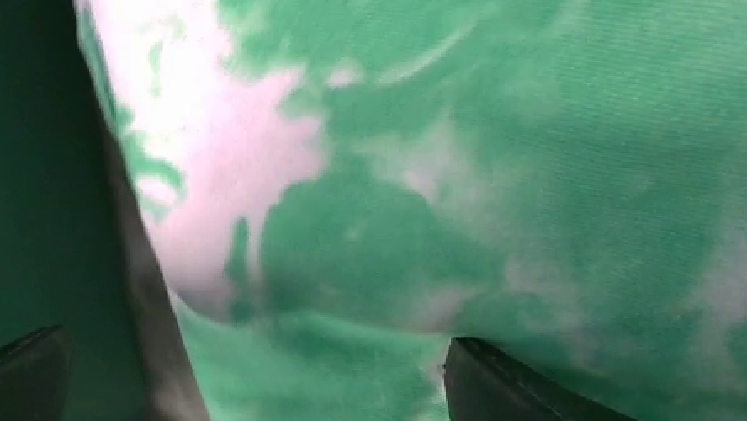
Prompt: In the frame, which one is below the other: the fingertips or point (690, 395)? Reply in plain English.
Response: Point (690, 395) appears below the fingertips in the frame.

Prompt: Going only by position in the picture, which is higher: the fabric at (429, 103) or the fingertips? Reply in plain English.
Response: In the picture, the fabric at (429, 103) appears higher than the fingertips.

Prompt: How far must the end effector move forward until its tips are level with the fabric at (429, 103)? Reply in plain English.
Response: The fabric at (429, 103): 0.8 centimeters.

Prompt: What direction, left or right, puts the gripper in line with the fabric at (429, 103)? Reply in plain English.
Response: Should be right.

